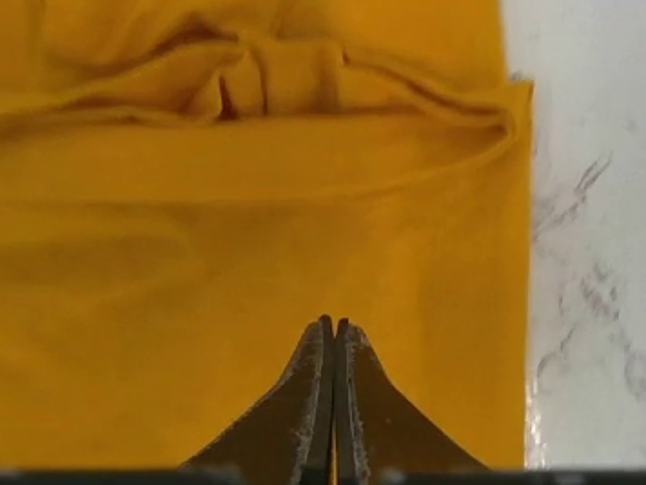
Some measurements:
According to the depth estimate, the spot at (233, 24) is 241mm from the camera.
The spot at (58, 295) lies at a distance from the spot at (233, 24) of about 111mm.
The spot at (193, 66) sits 222mm from the camera.
